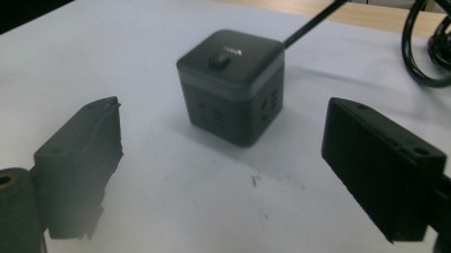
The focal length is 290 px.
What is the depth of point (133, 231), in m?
0.171
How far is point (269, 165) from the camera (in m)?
0.190
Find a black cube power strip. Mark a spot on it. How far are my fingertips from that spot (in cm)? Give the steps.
Where the fingertips would meet: at (218, 112), depth: about 11.2 cm
Black cube power strip: at (230, 70), depth: about 18.3 cm
Forward = object depth - fingertip depth = 18.3 - 11.2 = 7.1 cm
Right of the fingertips: about 1.3 cm
Down from the fingertips: about -2.3 cm
Total distance = sqrt(forward^2 + right^2 + down^2) = sqrt(7.1^2 + 1.3^2 + (-2.3)^2) = 7.6 cm
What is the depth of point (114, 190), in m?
0.196
